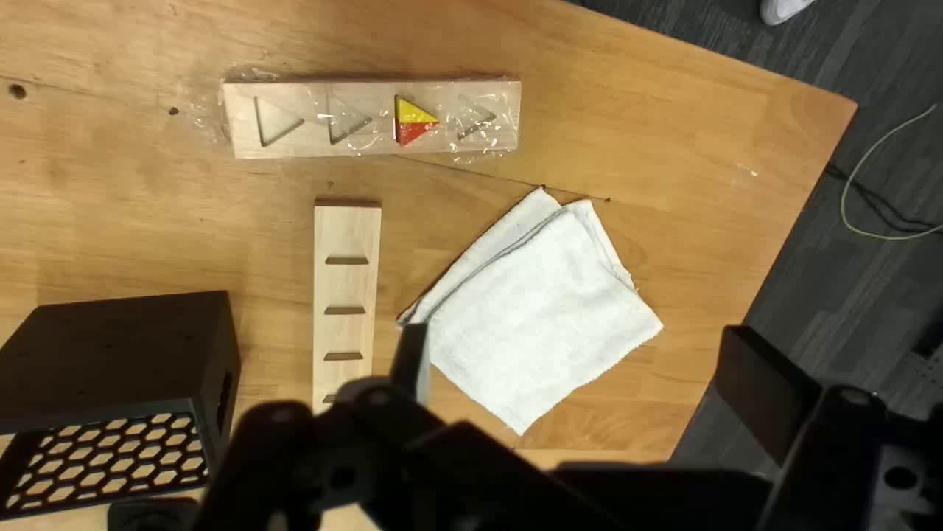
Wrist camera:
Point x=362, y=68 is 0.0 in above the tabletop.
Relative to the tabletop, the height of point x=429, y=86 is 0.7 in.
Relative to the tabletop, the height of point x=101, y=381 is 4.4 in.
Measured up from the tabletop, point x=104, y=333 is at 2.0 in.
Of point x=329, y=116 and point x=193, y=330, point x=329, y=116 is lower.
